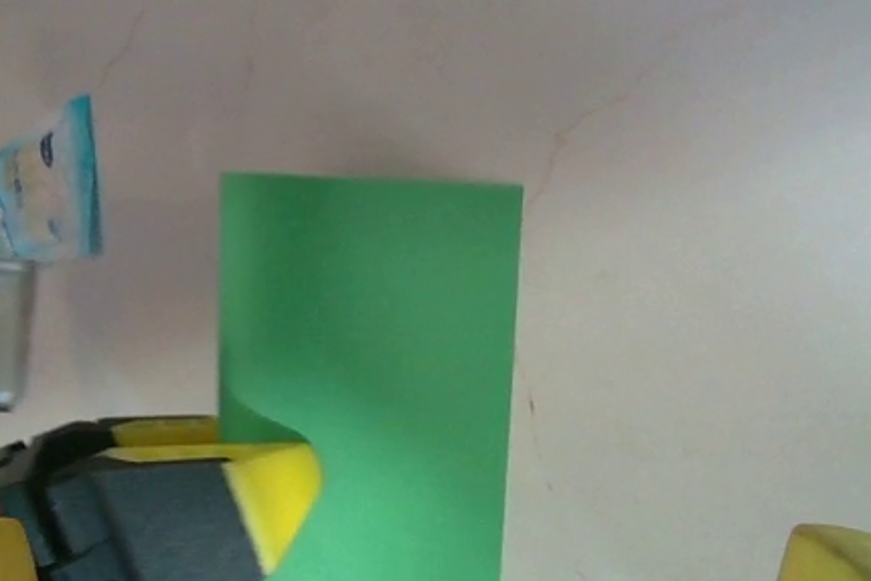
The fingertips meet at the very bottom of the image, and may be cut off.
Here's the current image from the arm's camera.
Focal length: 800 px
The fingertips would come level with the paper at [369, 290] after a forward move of 15.3 cm.
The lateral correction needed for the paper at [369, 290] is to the left.
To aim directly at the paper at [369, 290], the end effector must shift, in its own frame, down.
